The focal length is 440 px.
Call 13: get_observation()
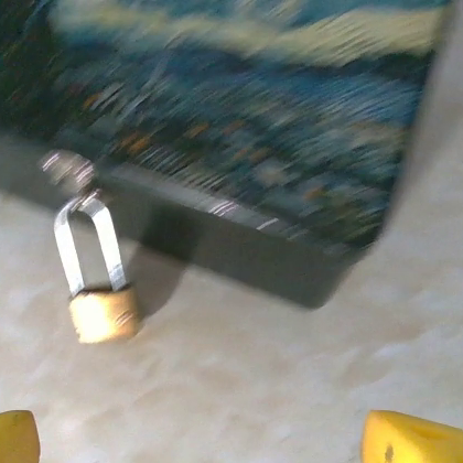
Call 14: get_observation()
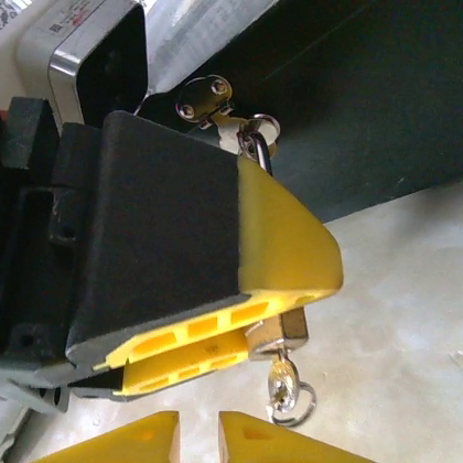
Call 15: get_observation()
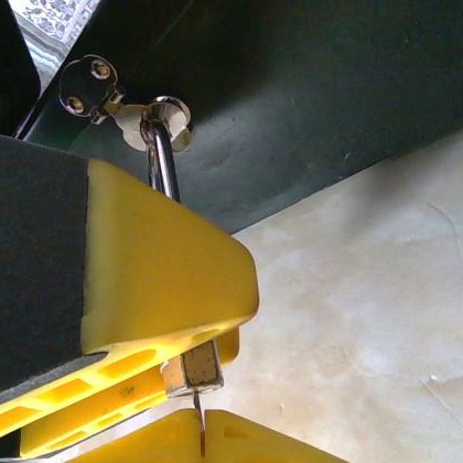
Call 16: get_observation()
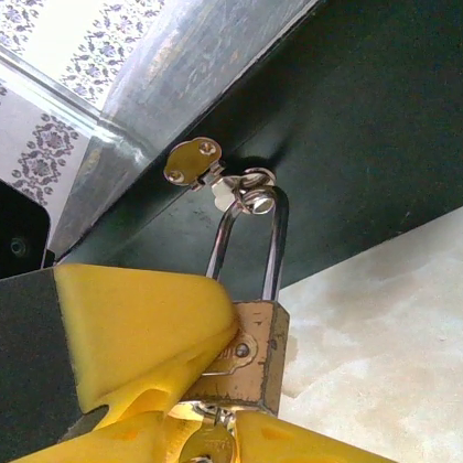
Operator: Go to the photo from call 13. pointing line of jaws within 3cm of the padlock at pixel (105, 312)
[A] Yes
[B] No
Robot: [B]
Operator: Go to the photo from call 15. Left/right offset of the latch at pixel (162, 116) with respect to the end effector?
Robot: Left: 1.1cm
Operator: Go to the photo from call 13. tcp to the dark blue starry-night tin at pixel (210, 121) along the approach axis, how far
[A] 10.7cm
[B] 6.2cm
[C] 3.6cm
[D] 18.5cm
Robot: [A]
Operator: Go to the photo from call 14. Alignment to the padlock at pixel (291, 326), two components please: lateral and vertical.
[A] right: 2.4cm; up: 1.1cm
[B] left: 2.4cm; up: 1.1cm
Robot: [A]
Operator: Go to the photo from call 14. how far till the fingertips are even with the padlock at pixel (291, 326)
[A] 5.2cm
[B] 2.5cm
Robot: [B]
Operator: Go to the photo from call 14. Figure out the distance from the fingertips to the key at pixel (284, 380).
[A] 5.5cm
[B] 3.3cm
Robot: [B]
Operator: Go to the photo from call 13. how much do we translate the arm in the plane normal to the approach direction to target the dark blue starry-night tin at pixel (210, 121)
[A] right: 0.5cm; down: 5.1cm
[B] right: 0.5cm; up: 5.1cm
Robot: [B]
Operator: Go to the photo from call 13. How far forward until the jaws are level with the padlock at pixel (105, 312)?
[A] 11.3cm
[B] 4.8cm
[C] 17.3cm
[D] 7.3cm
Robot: [A]
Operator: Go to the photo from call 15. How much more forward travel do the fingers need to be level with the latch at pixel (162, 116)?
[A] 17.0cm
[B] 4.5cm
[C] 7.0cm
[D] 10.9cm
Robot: [C]
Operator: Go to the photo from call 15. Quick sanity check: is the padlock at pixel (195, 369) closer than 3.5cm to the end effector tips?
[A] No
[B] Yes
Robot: [B]
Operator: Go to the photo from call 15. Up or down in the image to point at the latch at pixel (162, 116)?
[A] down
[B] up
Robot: [B]
